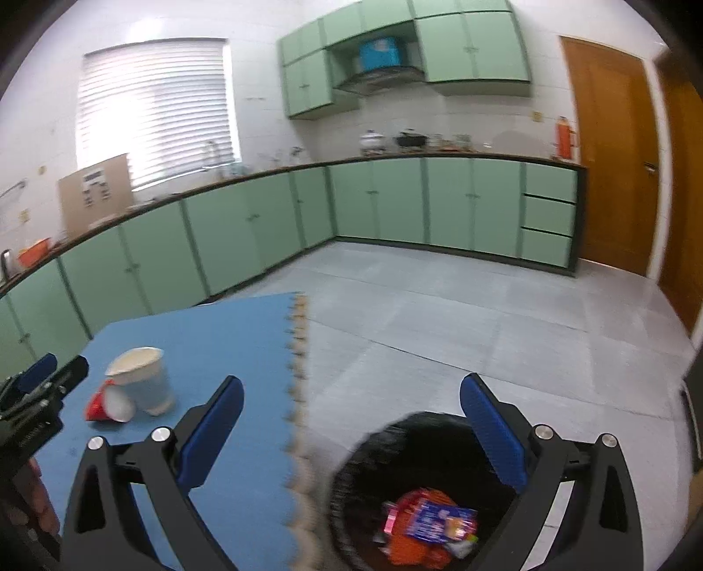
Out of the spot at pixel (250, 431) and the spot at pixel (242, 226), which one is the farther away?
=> The spot at pixel (242, 226)
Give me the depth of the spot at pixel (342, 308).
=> 4.8 feet
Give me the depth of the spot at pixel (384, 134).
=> 7.6 feet
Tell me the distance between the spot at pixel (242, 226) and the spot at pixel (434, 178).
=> 4.6 feet
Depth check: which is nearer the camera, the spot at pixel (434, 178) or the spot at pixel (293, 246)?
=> The spot at pixel (434, 178)
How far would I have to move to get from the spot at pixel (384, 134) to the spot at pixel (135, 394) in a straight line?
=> 9.1 feet
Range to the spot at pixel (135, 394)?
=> 0.8 feet
